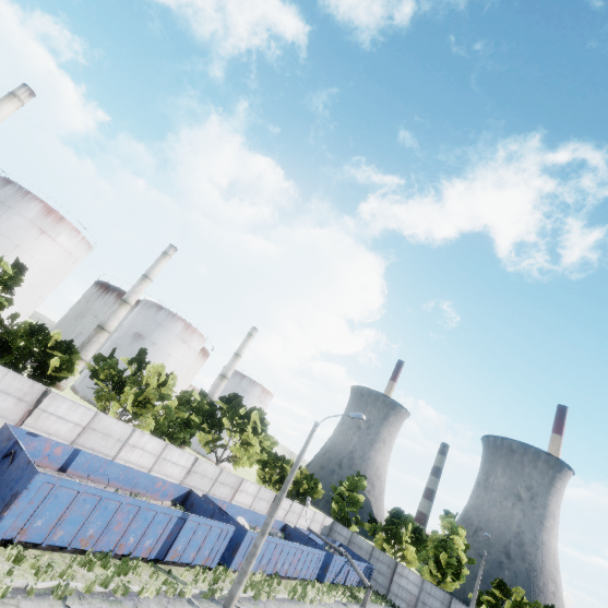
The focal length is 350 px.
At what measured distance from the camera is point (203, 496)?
2314 cm

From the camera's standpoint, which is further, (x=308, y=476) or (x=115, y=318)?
(x=115, y=318)

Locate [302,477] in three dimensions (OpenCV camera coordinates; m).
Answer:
(-0.18, 21.94, 44.68)

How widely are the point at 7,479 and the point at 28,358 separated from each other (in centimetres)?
1234

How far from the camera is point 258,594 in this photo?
61.3 feet

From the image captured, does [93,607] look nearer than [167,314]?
Yes

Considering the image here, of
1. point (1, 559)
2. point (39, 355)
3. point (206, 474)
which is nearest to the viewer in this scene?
point (1, 559)

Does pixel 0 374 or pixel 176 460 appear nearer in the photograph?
pixel 0 374

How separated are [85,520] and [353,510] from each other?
41.9 meters

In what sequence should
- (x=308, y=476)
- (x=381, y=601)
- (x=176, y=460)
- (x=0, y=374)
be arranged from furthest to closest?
1. (x=308, y=476)
2. (x=381, y=601)
3. (x=176, y=460)
4. (x=0, y=374)

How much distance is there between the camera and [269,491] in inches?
1305

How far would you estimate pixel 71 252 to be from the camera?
144 ft

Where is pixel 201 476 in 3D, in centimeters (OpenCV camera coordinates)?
(-766, 1283, 2625)

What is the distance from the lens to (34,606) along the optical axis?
9795 mm

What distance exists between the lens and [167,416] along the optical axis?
86.2 ft

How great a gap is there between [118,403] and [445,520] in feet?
125

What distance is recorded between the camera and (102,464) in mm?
17619

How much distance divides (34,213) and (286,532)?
142 feet

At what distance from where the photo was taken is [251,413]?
34.2m

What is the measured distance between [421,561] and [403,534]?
10.9ft

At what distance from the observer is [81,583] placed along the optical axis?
1186cm

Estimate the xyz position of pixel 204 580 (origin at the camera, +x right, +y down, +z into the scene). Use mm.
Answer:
(-4781, 13242, 17036)

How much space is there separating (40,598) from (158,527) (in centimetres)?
587
